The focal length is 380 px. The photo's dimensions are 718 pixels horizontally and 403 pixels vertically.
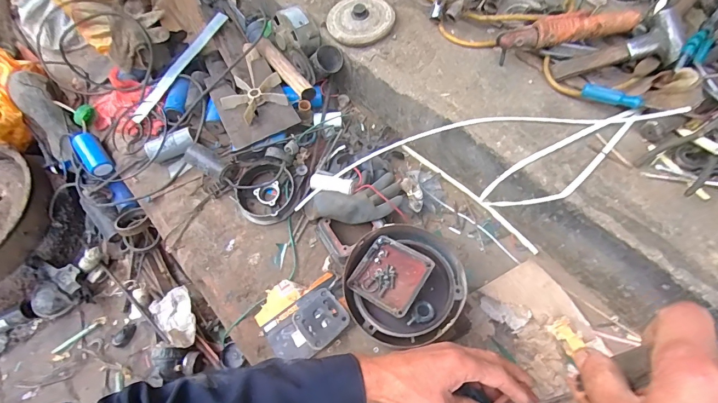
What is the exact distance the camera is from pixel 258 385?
35.2cm

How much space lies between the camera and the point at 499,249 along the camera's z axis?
2.366ft

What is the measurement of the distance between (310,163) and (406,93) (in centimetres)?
25.7

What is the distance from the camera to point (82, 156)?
2.967 feet

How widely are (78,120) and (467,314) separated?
42.06 inches

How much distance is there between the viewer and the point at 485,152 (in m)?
0.663

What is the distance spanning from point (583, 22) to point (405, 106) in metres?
0.342

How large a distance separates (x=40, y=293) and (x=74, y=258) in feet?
0.390

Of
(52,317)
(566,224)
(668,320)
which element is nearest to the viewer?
(668,320)

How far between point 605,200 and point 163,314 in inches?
35.26

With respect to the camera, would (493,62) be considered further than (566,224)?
Yes

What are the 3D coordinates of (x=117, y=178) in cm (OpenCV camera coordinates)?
(-57.4, -5.4, 89.4)

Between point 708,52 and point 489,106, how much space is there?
36.4 centimetres

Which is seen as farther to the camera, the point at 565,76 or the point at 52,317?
the point at 52,317

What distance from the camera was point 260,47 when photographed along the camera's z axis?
0.925 m

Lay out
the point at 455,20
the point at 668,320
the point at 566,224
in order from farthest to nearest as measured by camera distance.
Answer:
the point at 455,20 → the point at 566,224 → the point at 668,320

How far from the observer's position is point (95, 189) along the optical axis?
0.925 meters

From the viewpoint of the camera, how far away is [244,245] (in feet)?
2.538

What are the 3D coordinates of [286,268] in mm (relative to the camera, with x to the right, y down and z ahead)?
(-142, 132, 741)

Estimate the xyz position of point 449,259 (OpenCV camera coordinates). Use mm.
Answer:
(154, 99, 639)

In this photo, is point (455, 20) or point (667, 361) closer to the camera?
point (667, 361)

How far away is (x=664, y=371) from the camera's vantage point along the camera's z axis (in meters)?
0.197

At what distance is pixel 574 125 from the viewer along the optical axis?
632 mm
